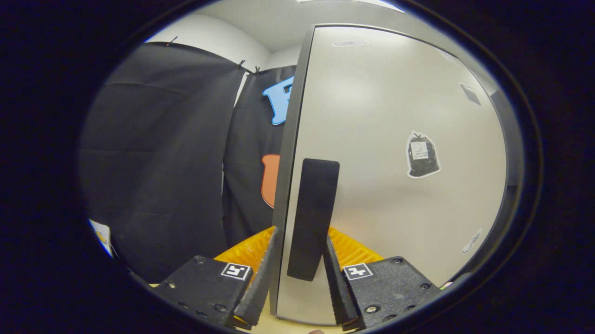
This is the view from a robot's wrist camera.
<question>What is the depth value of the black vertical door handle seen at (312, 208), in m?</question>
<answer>0.134 m</answer>
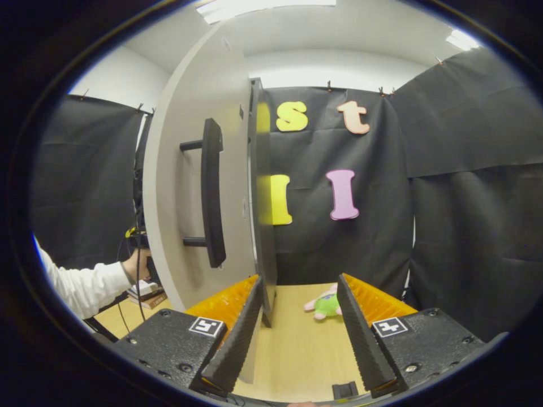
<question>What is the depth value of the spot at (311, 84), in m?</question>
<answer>0.495 m</answer>
